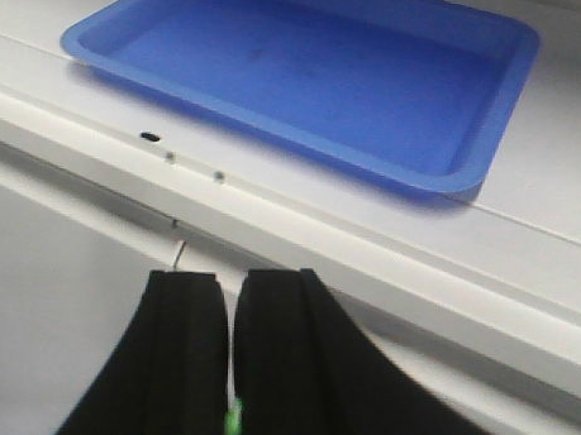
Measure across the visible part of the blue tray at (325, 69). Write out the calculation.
Real size ≈ 32.9 cm
Endpoints: (99, 11), (509, 116)
Apparent size = √((509 - 99)² + (116 - 11)²) = 423 px
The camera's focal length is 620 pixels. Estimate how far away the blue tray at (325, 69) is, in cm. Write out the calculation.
Distance from the camera = focal length × real size / apparent size = 620 × 32.9 / 423 = 48.2 cm
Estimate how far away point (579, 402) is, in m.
0.327
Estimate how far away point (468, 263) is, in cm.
35.4
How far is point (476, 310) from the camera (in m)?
0.331
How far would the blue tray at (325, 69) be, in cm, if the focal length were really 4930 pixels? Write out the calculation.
Distance from the camera = focal length × real size / apparent size = 4930 × 32.9 / 423 = 383.4 cm
